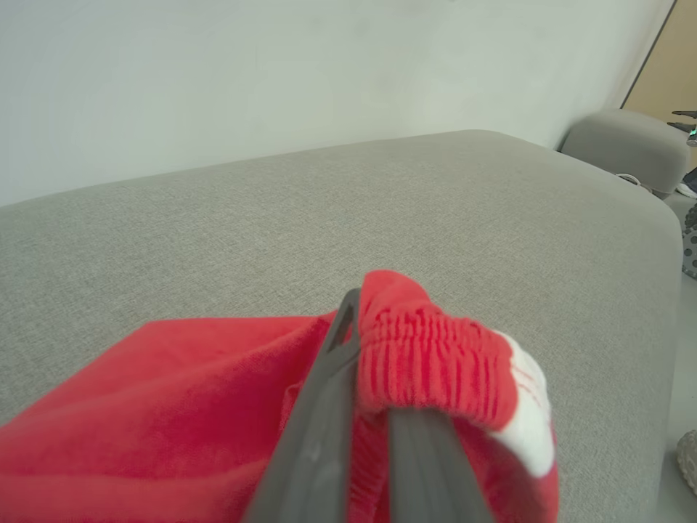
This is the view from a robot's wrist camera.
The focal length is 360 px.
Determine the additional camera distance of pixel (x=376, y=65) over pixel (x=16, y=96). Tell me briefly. Something like 0.237 metres.
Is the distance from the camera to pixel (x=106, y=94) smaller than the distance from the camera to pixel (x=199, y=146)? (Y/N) Y
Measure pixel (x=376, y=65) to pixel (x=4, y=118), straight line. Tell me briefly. Straight line: 0.458 metres.
